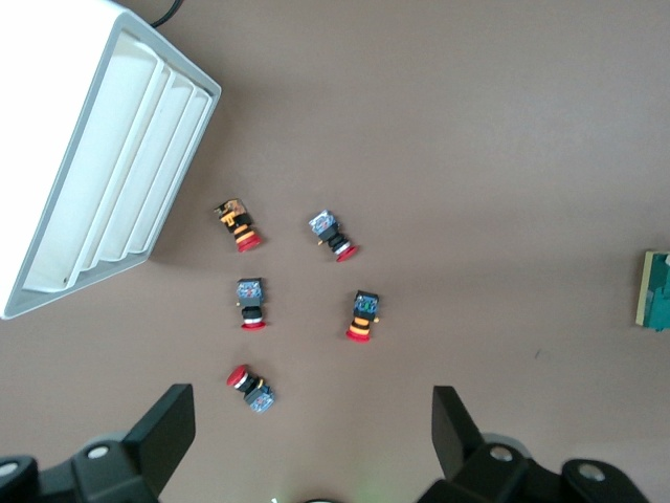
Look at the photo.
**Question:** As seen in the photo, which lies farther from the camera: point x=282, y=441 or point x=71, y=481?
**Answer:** Point x=282, y=441.

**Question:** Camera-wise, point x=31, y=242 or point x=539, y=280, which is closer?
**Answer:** Point x=31, y=242.

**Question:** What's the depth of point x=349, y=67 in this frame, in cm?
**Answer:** 58.8 cm.

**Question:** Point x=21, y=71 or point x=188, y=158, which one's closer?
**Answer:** Point x=21, y=71.

